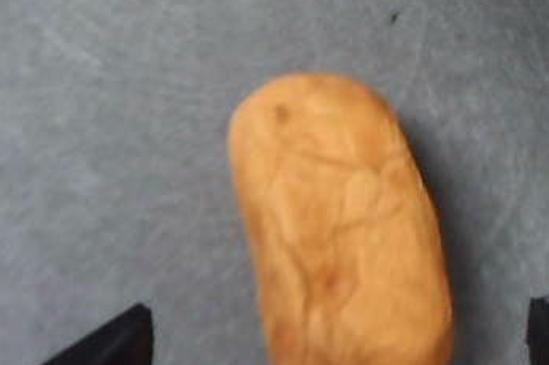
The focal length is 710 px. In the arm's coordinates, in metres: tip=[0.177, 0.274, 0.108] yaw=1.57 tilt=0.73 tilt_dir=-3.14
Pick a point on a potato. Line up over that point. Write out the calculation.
Potato: at (338, 216)
Where the gripper would land: (342, 350)
Gap right in the picture ≈ -0.001 m
Gap up in the picture ≈ 0.031 m
Picture right, in the arm's axes = (cos(yaw), sin(yaw)) = (cos(1.57), sin(1.57)) = (0.001, 1.000)
Picture up, in the arm's axes = (-sin(yaw), cos(yaw)) = (-1.000, 0.001)
Move = gap right × picture right + gap up × picture up = -0.001 × (0.001, 1.000) + 0.031 × (-1.000, 0.001) = (-0.031, -0.001) m
New position = tip + move = (0.177, 0.274) + (-0.031, -0.001) = (0.146, 0.273) m
Length of the move = √((-0.031)² + (-0.001)²) = 0.031 m
Lined up before moving (within 0.02 m)? 0.031 ≥ 0.02, so no
